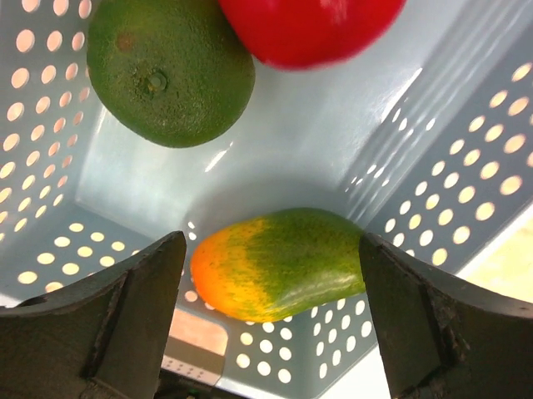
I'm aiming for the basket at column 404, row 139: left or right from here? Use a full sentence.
The side of the gripper that the basket at column 404, row 139 is on is the right.
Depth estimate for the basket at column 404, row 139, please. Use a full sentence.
Relative to the camera, the basket at column 404, row 139 sits at a depth of 199 millimeters.
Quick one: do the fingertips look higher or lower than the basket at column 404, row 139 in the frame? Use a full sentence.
In the frame, the fingertips appear lower than the basket at column 404, row 139.
